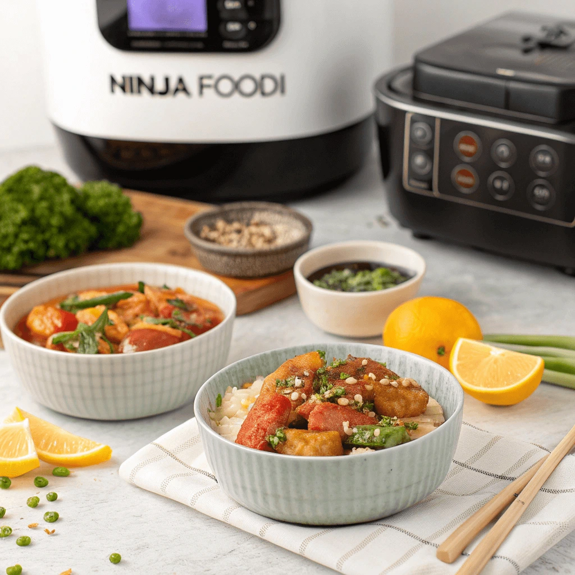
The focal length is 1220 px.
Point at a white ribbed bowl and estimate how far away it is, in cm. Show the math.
Pixel: (334, 474)
Edges: (208, 460), (456, 439)
Size in pixels = sqrt((456 - 208)^2 + (460 - 439)^2) = 249 px
True size: about 13.1 cm
Distance = focal length * true size / size in pixels = 1220 * 13.1 / 249 = 64.2 cm
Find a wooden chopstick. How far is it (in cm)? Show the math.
Pixel: (483, 518)
Edges: (438, 558), (548, 455)
Size in pixels = sqrt((548 - 438)^2 + (558 - 455)^2) = 151 px
True size: about 7.9 cm
Distance = focal length * true size / size in pixels = 1220 * 7.9 / 151 = 63.8 cm
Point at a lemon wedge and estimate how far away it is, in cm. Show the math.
Pixel: (61, 442)
Edges: (7, 418), (106, 460)
Size in pixels = sqrt((106 - 7)^2 + (460 - 418)^2) = 108 px
True size: about 6.5 cm
Distance = focal length * true size / size in pixels = 1220 * 6.5 / 108 = 73.4 cm
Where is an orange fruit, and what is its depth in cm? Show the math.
Pixel: (429, 328)
Edges: (383, 330), (479, 325)
Size in pixels = sqrt((479 - 383)^2 + (330 - 325)^2) = 96 px
True size: about 6.3 cm
Distance = focal length * true size / size in pixels = 1220 * 6.3 / 96 = 80.1 cm
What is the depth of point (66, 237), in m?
0.967
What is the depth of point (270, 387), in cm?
68.0
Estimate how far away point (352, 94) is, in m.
1.083
